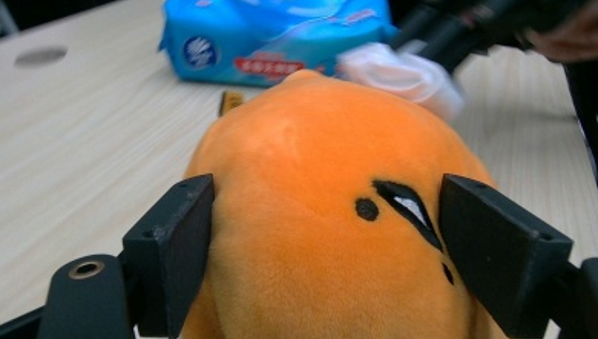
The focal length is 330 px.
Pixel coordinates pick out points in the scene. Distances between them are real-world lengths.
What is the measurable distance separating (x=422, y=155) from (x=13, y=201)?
239mm

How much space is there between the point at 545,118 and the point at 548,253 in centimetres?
27.1

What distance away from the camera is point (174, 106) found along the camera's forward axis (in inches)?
11.22

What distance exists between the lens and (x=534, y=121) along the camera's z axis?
0.896 feet

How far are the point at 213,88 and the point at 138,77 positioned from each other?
81mm

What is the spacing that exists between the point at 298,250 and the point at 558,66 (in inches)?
16.22

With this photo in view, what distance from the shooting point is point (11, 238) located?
0.598 feet

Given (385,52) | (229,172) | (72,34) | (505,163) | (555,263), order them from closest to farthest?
(555,263)
(229,172)
(385,52)
(505,163)
(72,34)

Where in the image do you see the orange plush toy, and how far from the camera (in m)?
(318,220), 0.077 m

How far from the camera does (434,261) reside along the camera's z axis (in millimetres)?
81

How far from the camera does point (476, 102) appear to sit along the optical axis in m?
0.30

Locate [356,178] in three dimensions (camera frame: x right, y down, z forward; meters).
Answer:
(0.014, 0.002, 0.084)

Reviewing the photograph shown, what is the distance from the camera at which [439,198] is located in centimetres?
9.3

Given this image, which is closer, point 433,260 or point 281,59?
point 433,260

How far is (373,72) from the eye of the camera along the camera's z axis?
147 millimetres

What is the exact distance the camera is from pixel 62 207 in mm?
199

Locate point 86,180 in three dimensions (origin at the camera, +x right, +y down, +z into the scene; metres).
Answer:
(-0.140, 0.007, 0.218)

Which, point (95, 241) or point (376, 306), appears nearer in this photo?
point (376, 306)
